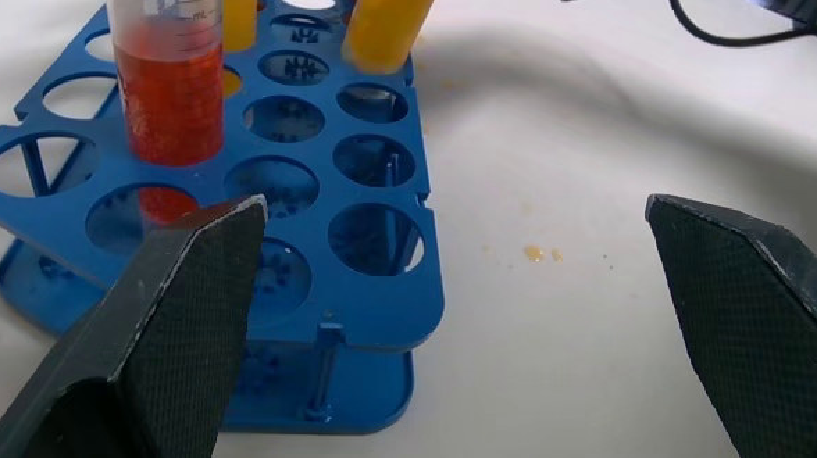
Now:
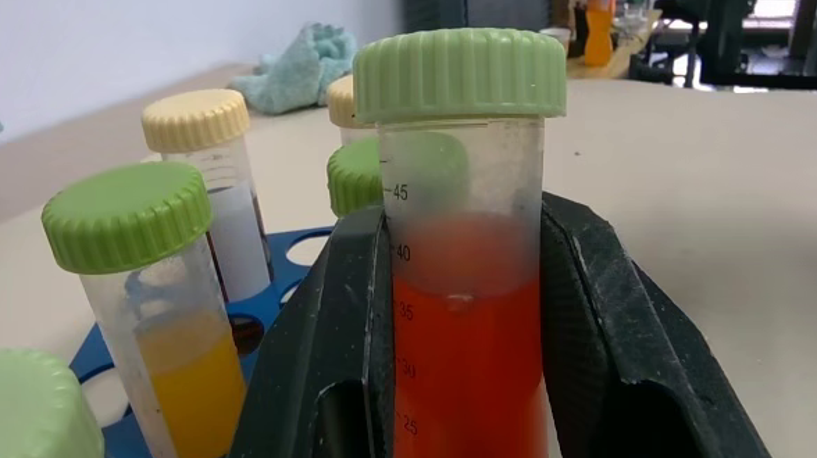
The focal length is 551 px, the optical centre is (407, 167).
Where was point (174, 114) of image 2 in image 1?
out of view
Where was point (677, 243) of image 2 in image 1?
[579, 63]
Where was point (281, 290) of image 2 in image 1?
out of view
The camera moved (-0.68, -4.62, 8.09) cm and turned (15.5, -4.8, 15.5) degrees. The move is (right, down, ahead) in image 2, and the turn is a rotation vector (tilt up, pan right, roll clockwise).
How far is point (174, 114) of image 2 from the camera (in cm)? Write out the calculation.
Same point in image 1: out of view, so can't triangulate
Depth by eye ≈ 17.9 cm
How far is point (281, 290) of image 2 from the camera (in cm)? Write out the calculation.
Same point in image 1: out of view, so can't triangulate
Depth by eye ≈ 20.8 cm
